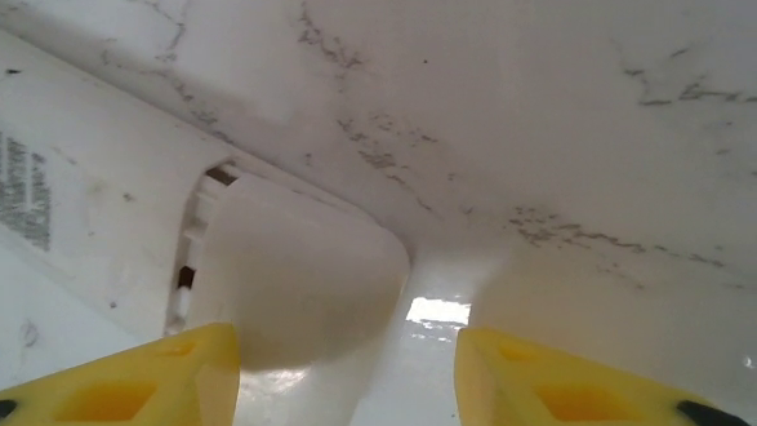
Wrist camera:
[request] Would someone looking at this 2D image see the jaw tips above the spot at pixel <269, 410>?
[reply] Yes.
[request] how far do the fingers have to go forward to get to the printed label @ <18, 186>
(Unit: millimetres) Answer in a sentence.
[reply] Moving straight along its axis, the tool tip reaches the level of the printed label @ <18, 186> after 33 millimetres.
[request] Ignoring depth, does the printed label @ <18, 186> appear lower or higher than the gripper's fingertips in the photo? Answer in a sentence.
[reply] In the photo, the printed label @ <18, 186> appears higher than the gripper's fingertips.
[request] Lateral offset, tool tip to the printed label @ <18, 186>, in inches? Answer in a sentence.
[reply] The off-center distance of the printed label @ <18, 186> from the gripper centerline is 3 inches left.
